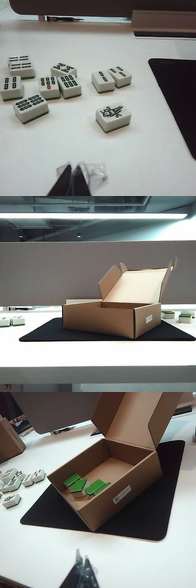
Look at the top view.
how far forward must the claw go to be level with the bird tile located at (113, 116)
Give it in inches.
6.0
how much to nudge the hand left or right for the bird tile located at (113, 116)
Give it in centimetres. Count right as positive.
+3.9
